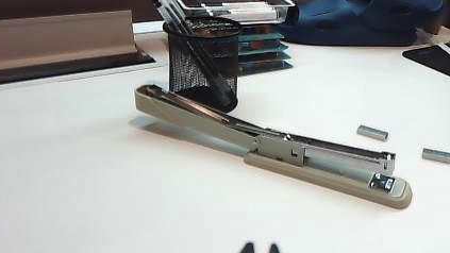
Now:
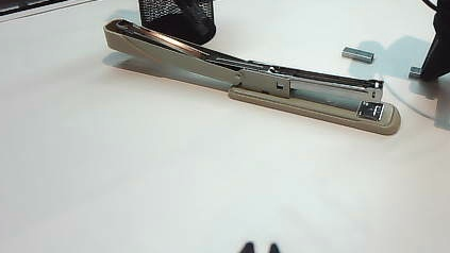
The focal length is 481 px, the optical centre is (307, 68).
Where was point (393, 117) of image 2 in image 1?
[404, 191]
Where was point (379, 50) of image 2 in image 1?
[393, 131]
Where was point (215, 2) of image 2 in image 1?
[239, 79]
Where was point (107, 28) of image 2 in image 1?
[138, 91]
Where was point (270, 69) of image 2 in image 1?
[286, 137]
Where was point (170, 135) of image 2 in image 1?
[185, 192]
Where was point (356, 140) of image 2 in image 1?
[367, 211]
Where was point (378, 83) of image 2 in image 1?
[390, 155]
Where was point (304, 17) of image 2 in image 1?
[323, 97]
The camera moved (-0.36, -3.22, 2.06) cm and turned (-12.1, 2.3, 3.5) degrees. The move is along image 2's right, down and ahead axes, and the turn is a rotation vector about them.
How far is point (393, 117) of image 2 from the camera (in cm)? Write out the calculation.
Same point in image 1: (404, 191)
Lens distortion: small
Without the rotation = (404, 191) rotated by (12.1, -2.3, -3.5) degrees = (385, 81)
Parallax in y = 81 - 117 = -36 px
Pixels from centre = 81 - 68 = 13 px
Depth = (focal length * move down - pixels from centre * move ahead) / parallax = (481 * (-3.22) - 13 * 2.06) / (-36) = (-1548.82 - 26.78) / (-36) = -1575.6 / (-36) = 43.8 cm
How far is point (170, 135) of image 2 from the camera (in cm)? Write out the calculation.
Same point in image 1: (185, 192)
Lens distortion: small
Without the rotation = (185, 192) rotated by (12.1, -2.3, -3.5) degrees = (173, 96)
Parallax in y = 96 - 135 = -39 px
Pixels from centre = 96 - 68 = 28 px
Depth = (focal length * move down - pixels from centre * move ahead) / parallax = (481 * (-3.22) - 28 * 2.06) / (-39) = (-1548.82 - 57.68) / (-39) = -1606.5 / (-39) = 41.2 cm
